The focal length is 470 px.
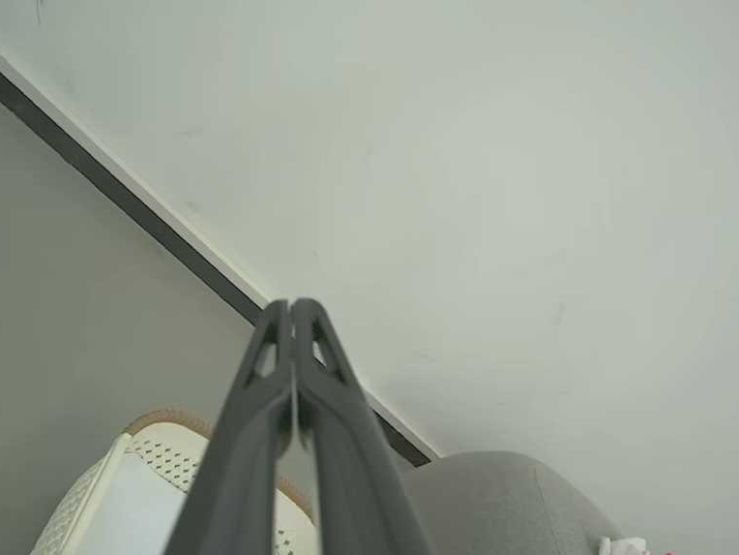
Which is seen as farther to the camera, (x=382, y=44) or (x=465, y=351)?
(x=465, y=351)

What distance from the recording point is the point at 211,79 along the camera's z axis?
635mm

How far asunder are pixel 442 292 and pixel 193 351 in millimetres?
422

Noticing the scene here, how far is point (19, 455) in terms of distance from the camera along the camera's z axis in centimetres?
42.8

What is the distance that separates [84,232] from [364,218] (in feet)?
1.414

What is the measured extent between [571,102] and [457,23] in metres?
0.183

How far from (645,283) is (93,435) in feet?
2.721

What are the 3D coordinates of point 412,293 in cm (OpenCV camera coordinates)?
(7.1, 2.8, 83.2)

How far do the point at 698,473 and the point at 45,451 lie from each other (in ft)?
3.916

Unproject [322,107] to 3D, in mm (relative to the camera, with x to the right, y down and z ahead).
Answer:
(-65, -237, 660)

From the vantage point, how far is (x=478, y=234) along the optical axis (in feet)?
2.523

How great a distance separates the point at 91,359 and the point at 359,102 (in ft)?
1.631

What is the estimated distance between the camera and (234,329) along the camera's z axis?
818mm

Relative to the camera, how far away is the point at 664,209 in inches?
29.39

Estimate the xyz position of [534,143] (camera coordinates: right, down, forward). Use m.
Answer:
(0.222, -0.183, 0.692)

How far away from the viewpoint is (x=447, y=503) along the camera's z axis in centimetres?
68.7

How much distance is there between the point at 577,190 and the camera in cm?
73.1

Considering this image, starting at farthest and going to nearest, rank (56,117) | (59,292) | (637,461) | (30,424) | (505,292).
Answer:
1. (637,461)
2. (505,292)
3. (56,117)
4. (59,292)
5. (30,424)

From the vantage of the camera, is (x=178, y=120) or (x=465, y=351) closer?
(x=178, y=120)

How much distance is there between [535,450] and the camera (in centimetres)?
103.8

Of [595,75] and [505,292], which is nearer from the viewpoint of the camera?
[595,75]

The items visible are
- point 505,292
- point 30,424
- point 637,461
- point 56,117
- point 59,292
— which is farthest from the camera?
point 637,461

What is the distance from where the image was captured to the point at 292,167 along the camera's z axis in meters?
0.707
